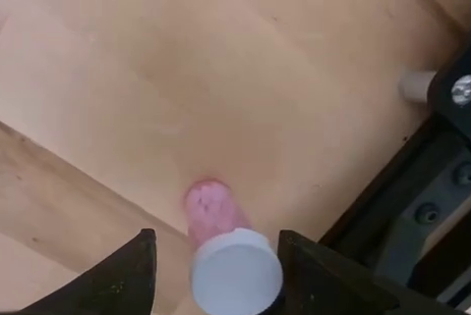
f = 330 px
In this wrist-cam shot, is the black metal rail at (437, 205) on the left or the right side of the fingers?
right
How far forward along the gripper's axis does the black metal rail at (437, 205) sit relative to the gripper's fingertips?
about 2.4 centimeters
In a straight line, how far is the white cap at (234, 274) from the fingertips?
about 2.0 centimeters
